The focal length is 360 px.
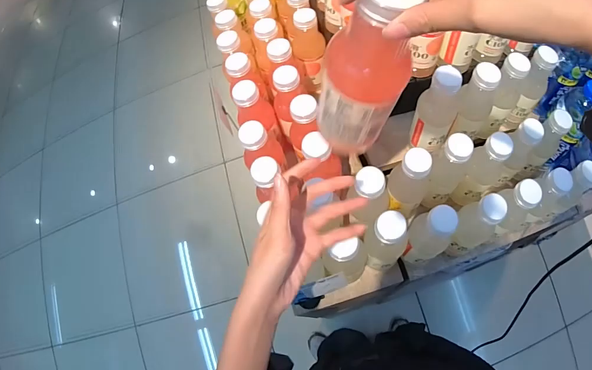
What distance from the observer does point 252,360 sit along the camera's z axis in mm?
314

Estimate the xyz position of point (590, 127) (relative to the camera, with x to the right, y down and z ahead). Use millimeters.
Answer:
(201, -46, 188)

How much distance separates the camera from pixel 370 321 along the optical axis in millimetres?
1310

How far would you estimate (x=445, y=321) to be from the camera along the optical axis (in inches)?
53.77

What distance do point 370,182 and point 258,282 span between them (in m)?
0.221

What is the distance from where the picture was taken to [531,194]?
1.388 ft

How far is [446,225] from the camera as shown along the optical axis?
433 millimetres

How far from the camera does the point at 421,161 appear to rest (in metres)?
0.462

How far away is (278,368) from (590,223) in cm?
187.5

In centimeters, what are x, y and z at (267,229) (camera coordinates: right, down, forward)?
(-2.5, 3.8, 31.0)

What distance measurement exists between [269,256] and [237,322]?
70 mm

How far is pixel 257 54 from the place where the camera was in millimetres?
691

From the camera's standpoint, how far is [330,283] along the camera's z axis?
47.2 centimetres

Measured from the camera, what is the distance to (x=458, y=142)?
1.517 ft

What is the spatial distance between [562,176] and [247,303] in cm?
46.5

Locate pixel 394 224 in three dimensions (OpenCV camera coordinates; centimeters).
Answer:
(12.2, 4.8, 43.5)
